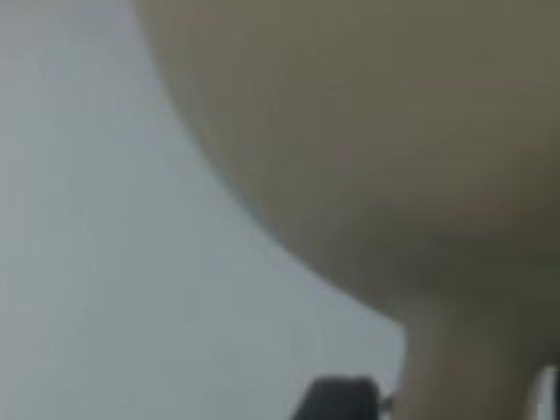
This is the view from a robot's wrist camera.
Is it the case that the spot at pixel (299, 266) lies farther from the camera than the spot at pixel (530, 354)? Yes.
Which is closest to the camera between the spot at pixel (394, 47) and the spot at pixel (394, 356)? The spot at pixel (394, 47).
Please tell me the depth of the spot at pixel (108, 256) as seen from the camera. 18 cm.
What distance is the spot at pixel (51, 339) from the camera at? 18 cm.
